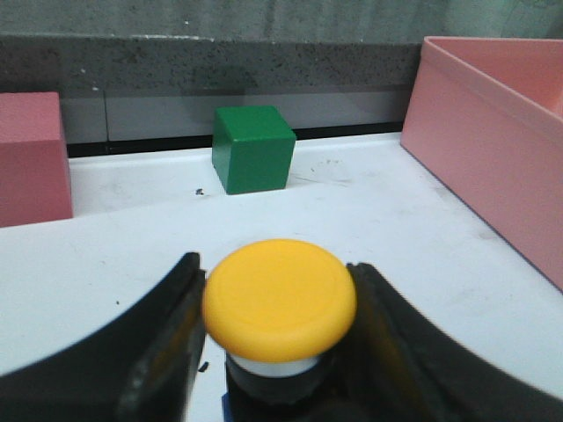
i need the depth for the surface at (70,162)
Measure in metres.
It's roughly 0.323 metres from the lens.
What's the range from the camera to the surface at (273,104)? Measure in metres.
Maybe 0.369 metres.
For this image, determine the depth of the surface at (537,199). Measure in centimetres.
About 29.1 centimetres.
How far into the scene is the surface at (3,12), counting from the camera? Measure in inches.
Approximately 11.4 inches.
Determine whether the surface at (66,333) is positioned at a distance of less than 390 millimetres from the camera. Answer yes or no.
yes
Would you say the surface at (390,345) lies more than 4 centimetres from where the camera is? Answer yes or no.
yes
